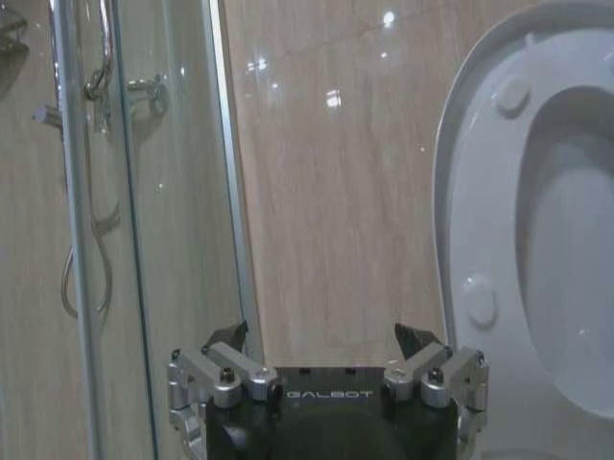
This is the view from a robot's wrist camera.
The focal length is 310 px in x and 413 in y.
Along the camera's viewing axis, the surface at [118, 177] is 44.1 cm out.
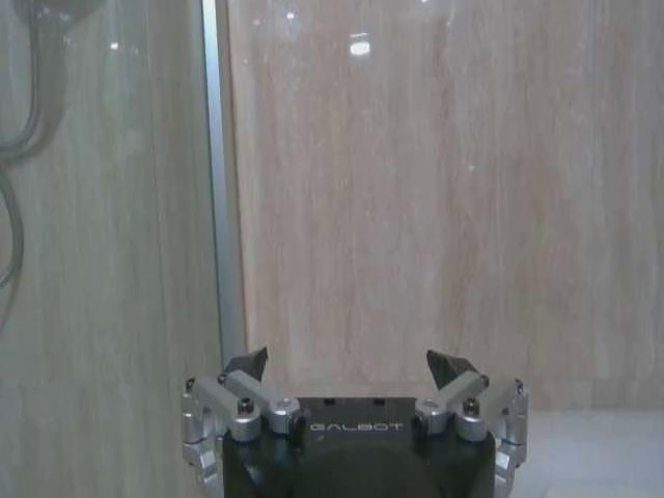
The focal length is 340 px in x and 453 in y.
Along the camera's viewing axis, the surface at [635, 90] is 48.8 cm out.
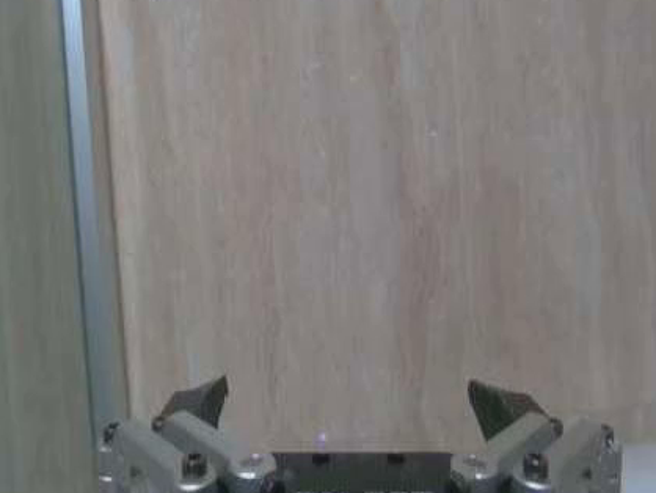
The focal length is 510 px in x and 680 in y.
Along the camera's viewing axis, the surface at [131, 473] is 14.0 cm out.
